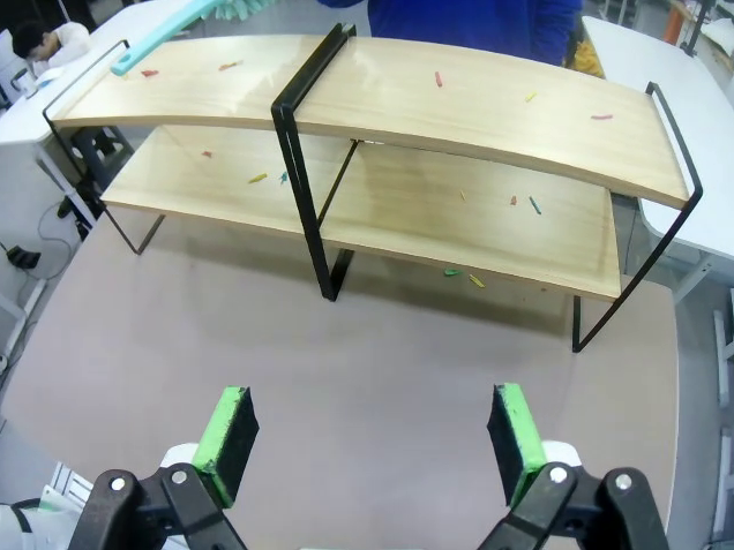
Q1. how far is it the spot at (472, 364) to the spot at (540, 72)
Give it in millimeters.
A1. The distance is about 410 millimeters.

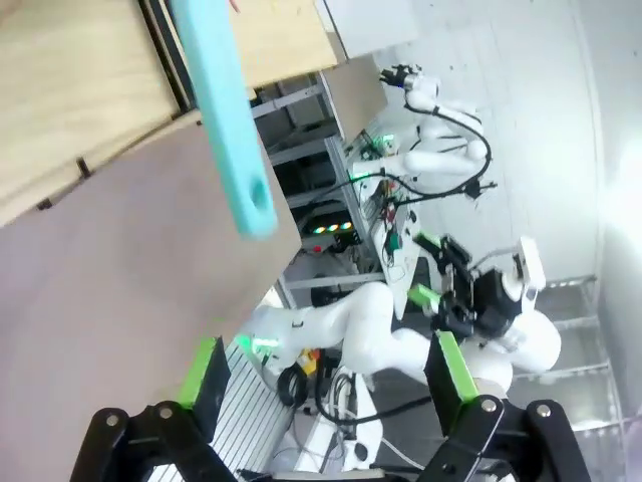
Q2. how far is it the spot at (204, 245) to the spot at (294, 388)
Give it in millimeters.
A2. The distance is about 670 millimeters.

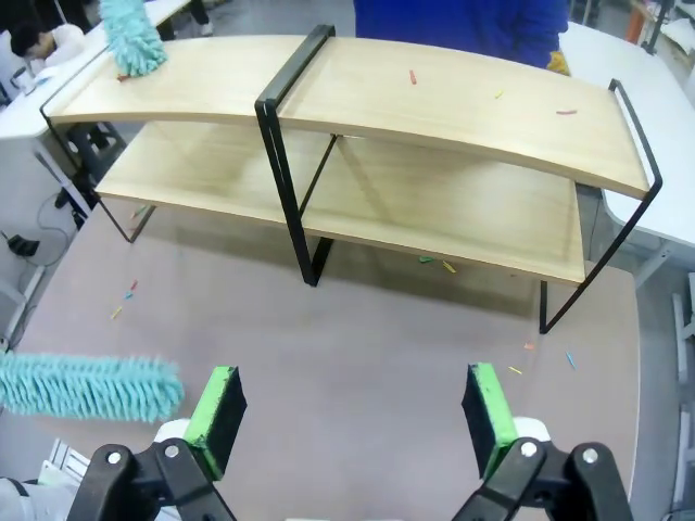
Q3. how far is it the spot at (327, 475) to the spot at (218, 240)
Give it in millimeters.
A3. The distance is about 467 millimeters.

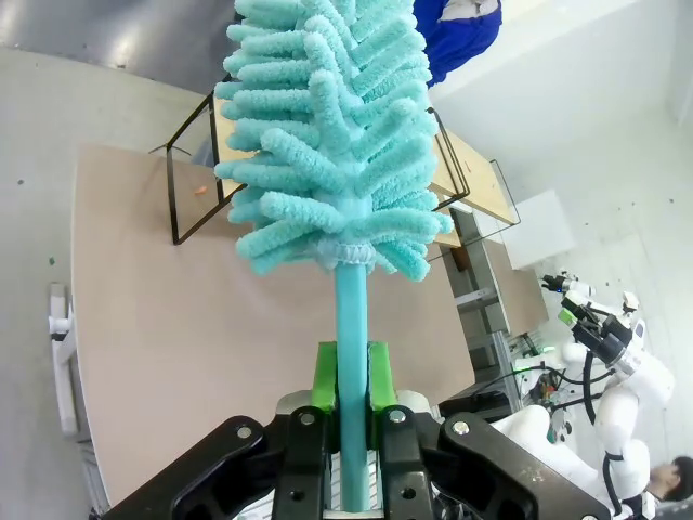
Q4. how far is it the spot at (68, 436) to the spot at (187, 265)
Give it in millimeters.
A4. The distance is about 951 millimeters.

